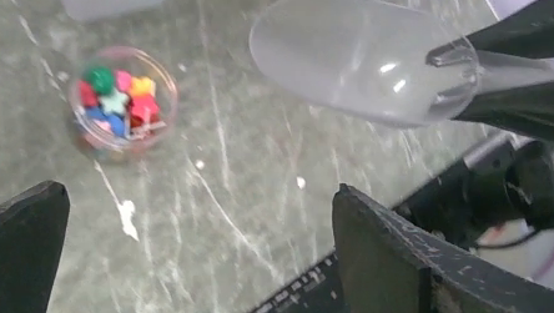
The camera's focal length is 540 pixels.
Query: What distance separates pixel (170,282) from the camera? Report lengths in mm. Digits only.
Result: 446
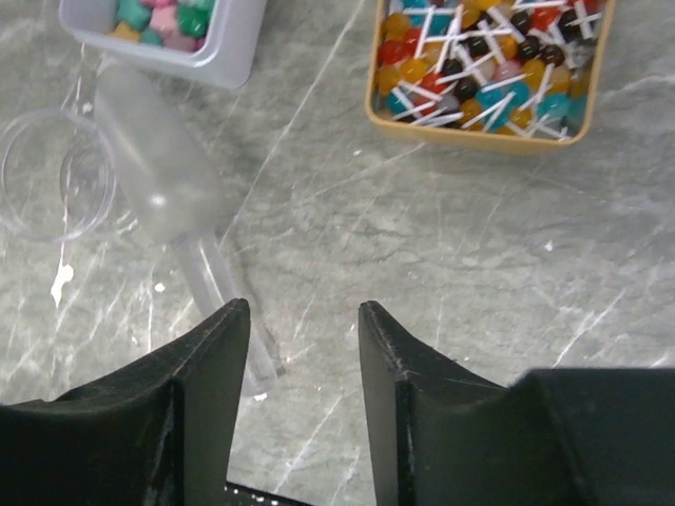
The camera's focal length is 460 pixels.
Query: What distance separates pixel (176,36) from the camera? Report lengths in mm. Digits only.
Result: 300
